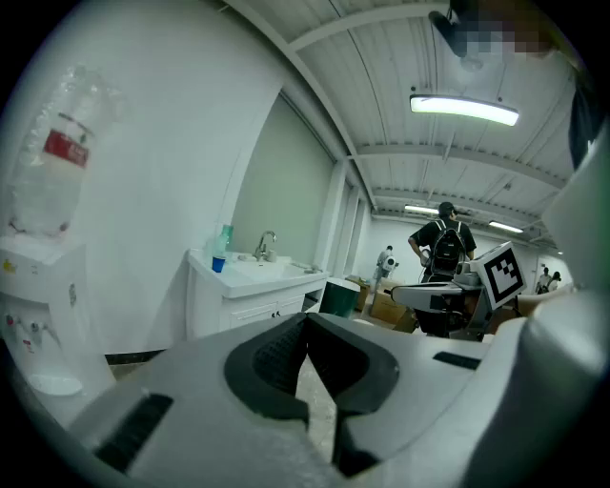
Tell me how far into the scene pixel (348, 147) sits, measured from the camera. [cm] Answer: around 213.3 cm
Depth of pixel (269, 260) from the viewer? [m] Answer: around 1.218 m
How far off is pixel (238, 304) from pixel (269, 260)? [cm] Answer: around 67.5 cm
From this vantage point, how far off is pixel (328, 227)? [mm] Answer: around 2333 mm
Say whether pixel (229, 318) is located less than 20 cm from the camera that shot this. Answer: no
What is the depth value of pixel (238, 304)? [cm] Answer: around 55.3 cm
